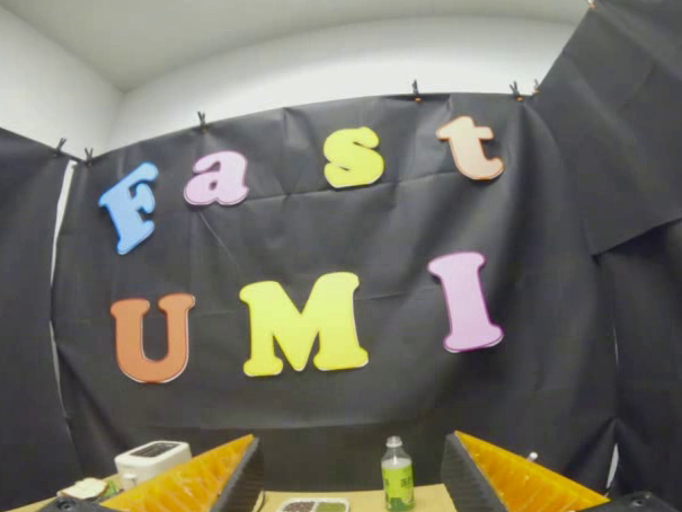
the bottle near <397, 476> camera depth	22.8 inches.
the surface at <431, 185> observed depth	43.8 inches.
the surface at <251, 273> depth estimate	41.8 inches.
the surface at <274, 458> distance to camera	34.3 inches.
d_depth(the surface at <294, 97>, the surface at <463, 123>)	9.0 inches.
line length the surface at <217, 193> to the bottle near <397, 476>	41.1 inches.
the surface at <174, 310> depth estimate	40.4 inches.
